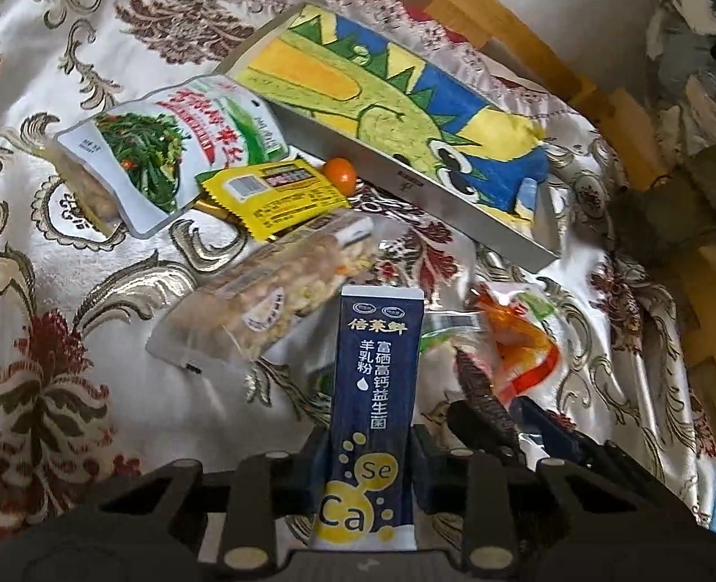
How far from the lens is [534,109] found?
58.0cm

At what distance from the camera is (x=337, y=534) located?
11.4cm

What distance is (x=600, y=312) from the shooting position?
15.95 inches

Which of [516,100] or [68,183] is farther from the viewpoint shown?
[516,100]

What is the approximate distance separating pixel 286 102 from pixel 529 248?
0.264m

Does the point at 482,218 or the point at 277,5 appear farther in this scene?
the point at 277,5

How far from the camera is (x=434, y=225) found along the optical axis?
1.146 ft

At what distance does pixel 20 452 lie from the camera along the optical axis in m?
0.110

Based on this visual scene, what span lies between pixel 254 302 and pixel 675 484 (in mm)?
391

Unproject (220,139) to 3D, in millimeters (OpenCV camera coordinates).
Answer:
(-87, -97, 245)

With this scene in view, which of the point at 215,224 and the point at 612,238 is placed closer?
the point at 215,224

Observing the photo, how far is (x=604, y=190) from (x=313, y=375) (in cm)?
46.9

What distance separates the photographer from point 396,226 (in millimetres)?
309

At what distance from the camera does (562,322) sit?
0.412 m

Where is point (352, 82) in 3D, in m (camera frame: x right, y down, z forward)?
(-0.007, -0.235, 0.432)

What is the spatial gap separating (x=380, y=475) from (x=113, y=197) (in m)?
0.180

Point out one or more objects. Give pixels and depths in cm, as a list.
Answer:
- nut bar packet (264, 299): 19.0 cm
- dark blue stick packet (374, 389): 12.9 cm
- green-and-white vegetable pouch (163, 152): 21.2 cm
- yellow packet (276, 197): 24.5 cm

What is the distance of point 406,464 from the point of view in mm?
124
